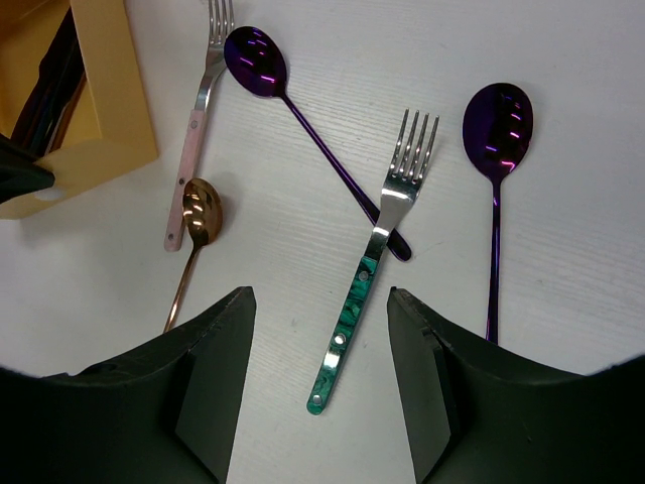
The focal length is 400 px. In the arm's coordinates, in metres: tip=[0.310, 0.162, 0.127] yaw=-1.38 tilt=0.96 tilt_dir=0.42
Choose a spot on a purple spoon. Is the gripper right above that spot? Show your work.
Purple spoon: at (256, 63)
Where the gripper would land: (382, 282)
Offset right in the image ≈ -0.084 m
Offset up in the image ≈ 0.158 m
Image right, in the arm's axes = (cos(yaw), sin(yaw)) = (cos(-1.38), sin(-1.38)) = (0.190, -0.982)
Image up, in the arm's axes = (-sin(yaw), cos(yaw)) = (0.982, 0.190)
Move = offset right · image right + offset up · image up = -0.084 · (0.190, -0.982) + 0.158 · (0.982, 0.190) = (0.139, 0.113) m
Target = tip + move = (0.310, 0.162) + (0.139, 0.113) = (0.449, 0.275) m
Length of the move = √(0.139² + 0.113²) = 0.179 m
Lined up (within 0.02 m)? 0.179 ≥ 0.02, so no
